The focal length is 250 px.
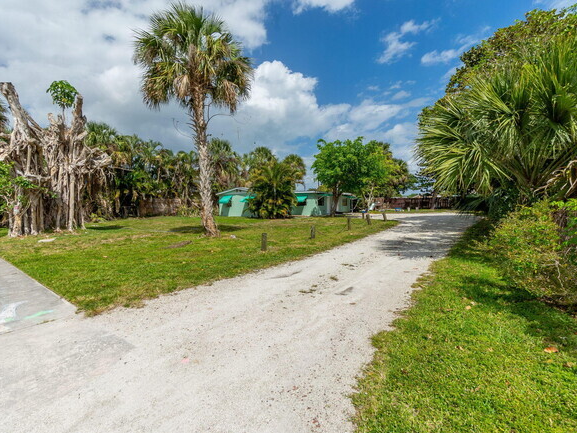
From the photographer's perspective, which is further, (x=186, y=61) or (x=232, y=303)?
(x=186, y=61)

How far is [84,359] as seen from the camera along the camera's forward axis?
2602 millimetres

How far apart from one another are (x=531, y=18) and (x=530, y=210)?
34.1 ft

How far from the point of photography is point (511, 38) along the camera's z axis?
404 inches

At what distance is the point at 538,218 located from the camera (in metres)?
3.97

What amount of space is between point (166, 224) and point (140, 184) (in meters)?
11.1

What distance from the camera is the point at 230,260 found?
6.91m

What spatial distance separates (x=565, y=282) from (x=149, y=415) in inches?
209

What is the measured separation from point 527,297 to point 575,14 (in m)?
9.83

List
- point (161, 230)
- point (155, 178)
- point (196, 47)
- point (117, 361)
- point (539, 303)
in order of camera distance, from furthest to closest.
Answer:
point (155, 178), point (161, 230), point (196, 47), point (539, 303), point (117, 361)

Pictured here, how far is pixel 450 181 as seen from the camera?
662cm

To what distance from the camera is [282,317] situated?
3.67 metres

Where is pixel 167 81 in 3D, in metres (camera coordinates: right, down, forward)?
(-4.80, -5.33, 9.70)

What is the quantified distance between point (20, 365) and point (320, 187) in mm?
30396

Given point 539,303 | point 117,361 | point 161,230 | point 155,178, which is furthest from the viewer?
point 155,178

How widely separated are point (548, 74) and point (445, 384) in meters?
6.24

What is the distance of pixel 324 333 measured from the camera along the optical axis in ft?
10.7

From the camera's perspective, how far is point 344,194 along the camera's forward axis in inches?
1216

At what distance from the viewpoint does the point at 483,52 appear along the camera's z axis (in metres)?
12.5

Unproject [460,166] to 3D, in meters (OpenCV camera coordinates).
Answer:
(4.28, -1.25, 6.35)

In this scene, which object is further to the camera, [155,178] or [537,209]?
[155,178]

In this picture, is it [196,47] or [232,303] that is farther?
[196,47]

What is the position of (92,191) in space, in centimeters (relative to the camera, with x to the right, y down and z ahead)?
(-1531, -194, 1897)
